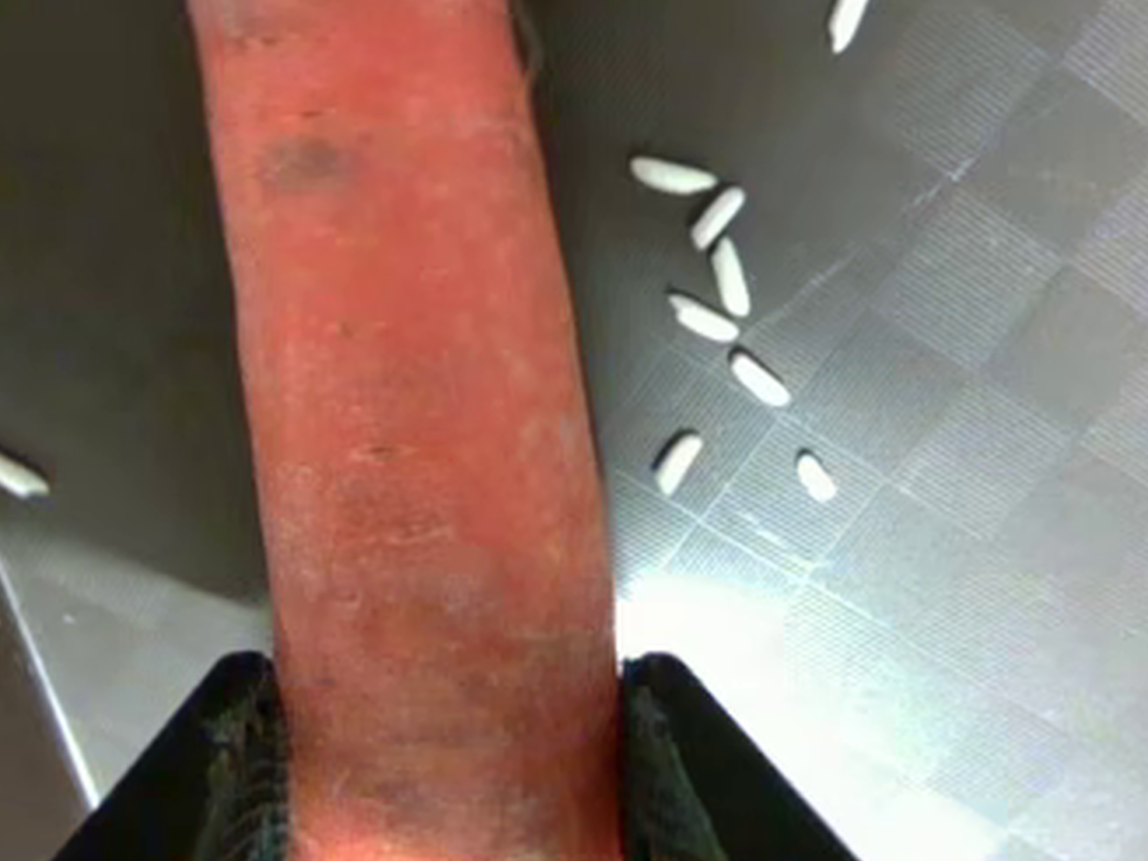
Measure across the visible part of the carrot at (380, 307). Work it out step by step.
Real span ~ 2.4 cm
Endpoints: (240, 324), (563, 285)
Span in the image = sqrt((563 - 240)**2 + (324 - 285)**2) = 325 px
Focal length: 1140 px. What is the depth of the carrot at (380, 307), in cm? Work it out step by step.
Distance = focal length * real span / span in the image = 1140 * 2.4 / 325 = 8.4 cm
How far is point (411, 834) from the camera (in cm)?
8.0
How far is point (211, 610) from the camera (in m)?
0.104
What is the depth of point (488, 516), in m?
0.079
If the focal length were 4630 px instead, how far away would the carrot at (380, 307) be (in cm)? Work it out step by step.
Distance = focal length * real span / span in the image = 4630 * 2.4 / 325 = 34.2 cm
